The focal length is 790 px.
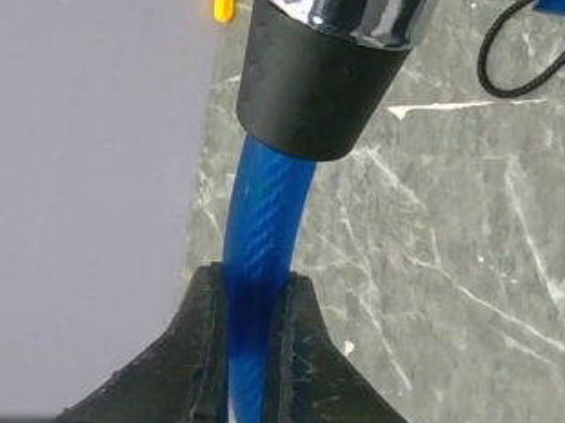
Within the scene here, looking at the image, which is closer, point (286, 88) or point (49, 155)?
point (286, 88)

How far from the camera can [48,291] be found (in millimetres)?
733

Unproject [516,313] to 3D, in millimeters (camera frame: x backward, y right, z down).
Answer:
(-467, 140, 61)

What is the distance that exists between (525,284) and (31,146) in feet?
1.50

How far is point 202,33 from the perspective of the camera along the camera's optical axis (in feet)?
2.63

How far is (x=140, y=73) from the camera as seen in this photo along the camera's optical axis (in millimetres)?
768

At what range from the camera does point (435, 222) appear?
53.0 cm

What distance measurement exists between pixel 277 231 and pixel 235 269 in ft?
0.03

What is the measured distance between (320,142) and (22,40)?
649 millimetres

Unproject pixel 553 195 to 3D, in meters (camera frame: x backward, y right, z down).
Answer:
(-0.457, 0.159, -0.010)

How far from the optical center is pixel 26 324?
0.72 meters

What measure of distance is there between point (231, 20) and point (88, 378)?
14.77 inches

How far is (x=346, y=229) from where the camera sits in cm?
60.4

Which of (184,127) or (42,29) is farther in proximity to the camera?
(184,127)

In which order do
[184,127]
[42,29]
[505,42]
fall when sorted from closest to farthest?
[505,42] → [42,29] → [184,127]

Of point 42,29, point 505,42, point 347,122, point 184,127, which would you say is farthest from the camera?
point 184,127

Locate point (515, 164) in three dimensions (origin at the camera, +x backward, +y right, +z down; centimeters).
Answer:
(-48.3, 14.4, -2.9)

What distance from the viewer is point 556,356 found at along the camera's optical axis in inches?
17.31

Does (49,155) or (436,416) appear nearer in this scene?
(436,416)

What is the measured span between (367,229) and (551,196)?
0.16 m

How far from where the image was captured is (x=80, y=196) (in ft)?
2.44

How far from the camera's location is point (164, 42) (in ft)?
2.56

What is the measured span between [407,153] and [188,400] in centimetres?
48.9
